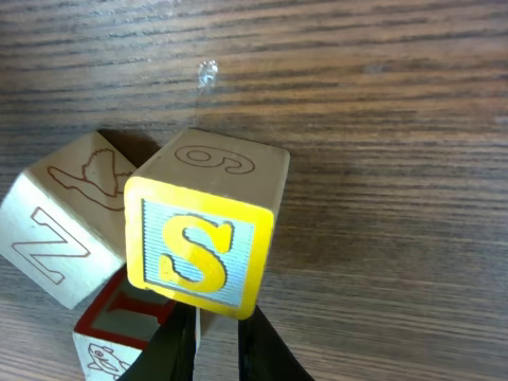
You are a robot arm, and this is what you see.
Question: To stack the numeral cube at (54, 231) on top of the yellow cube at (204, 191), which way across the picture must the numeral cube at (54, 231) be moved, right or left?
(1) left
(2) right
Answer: 2

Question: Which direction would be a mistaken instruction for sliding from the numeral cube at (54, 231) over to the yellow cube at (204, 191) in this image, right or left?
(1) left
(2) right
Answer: 1

